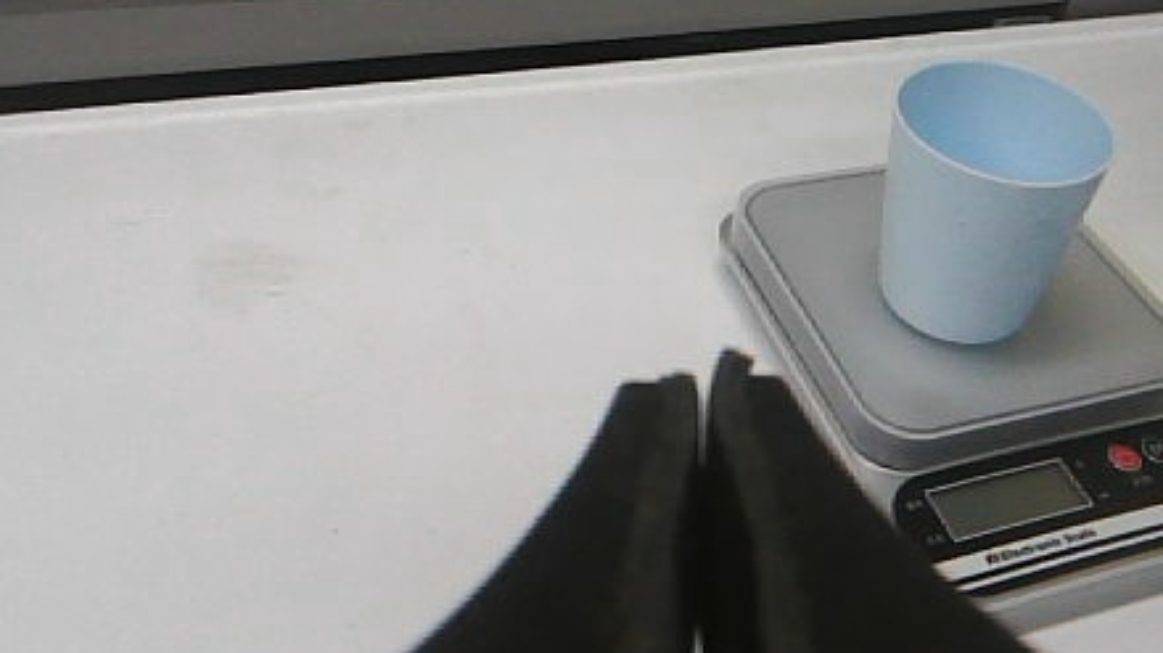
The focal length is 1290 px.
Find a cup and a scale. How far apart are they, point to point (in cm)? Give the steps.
Cup: pixel (976, 236), depth ≈ 43.0 cm
Scale: pixel (1058, 461), depth ≈ 45.2 cm
Offset across the image ≈ 8.6 cm
Depth offset = 45.2 - 43.0 = 2.2 cm
Distance = √(offset across the image² + depth offset²) = √(8.6² + 2.2²) = 8.9 cm
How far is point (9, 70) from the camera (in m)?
0.579
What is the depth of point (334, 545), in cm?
41.8
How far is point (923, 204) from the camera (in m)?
0.435
